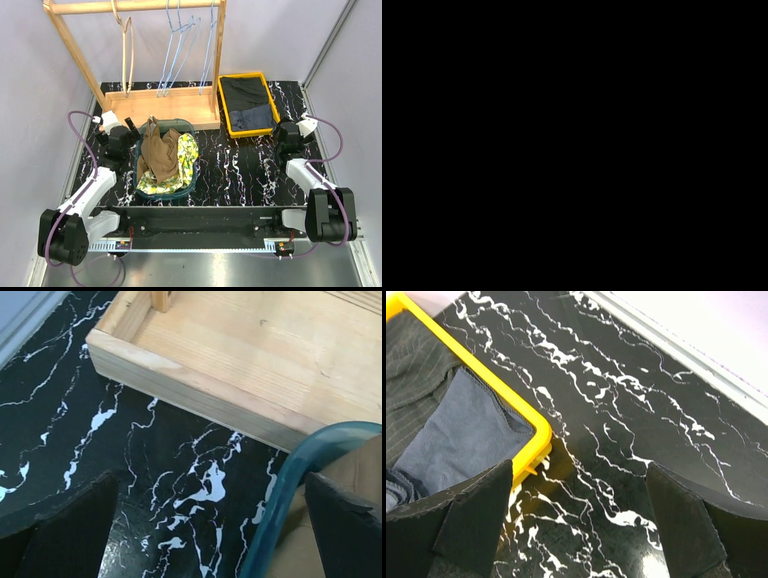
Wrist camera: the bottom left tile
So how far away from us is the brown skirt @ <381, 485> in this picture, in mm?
177 millimeters
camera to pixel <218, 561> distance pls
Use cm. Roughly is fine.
28 centimeters
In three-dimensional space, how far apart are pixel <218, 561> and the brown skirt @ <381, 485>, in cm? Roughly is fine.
16 centimeters
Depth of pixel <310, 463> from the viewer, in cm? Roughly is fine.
23 centimeters
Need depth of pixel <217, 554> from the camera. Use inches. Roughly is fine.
11 inches
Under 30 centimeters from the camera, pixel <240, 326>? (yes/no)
No
